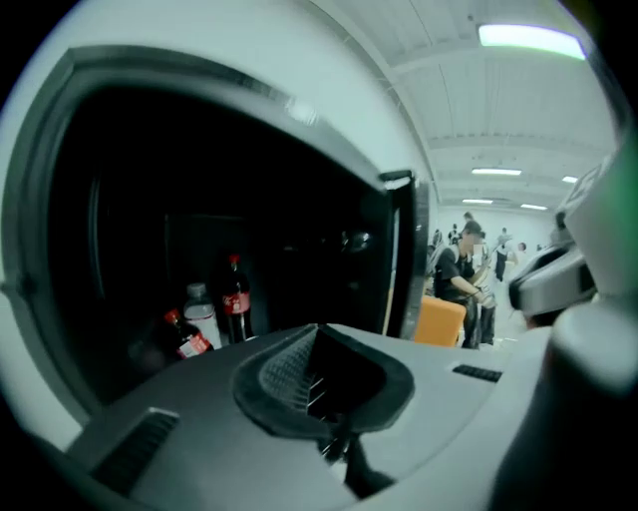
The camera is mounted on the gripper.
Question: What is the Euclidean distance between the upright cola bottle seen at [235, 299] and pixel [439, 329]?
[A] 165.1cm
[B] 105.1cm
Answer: B

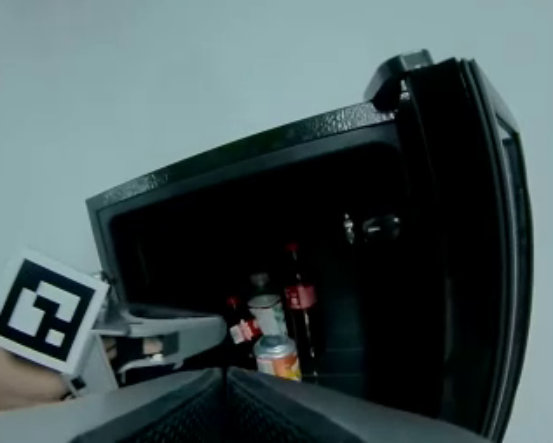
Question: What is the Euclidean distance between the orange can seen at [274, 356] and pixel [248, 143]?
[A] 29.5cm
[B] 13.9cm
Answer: A

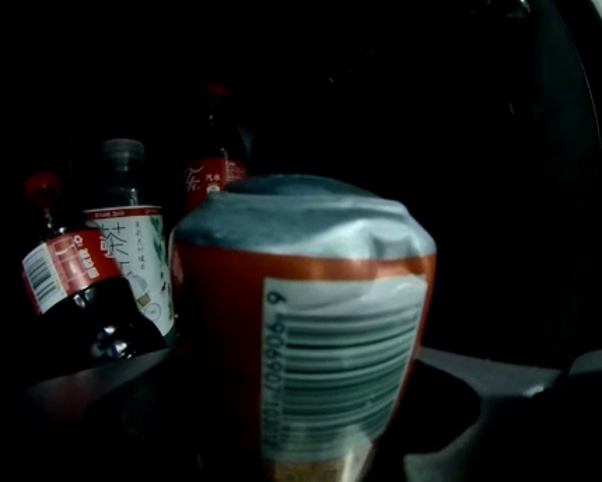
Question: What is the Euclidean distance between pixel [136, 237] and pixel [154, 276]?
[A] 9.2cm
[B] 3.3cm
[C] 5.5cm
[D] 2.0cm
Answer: B

